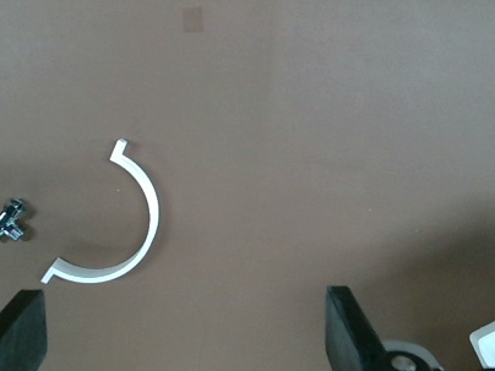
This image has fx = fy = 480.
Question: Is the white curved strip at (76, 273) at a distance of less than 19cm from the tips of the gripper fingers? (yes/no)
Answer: No.

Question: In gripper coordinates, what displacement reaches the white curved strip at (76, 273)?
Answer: 16.0cm to the left, then 15.8cm down, then 39.0cm forward.

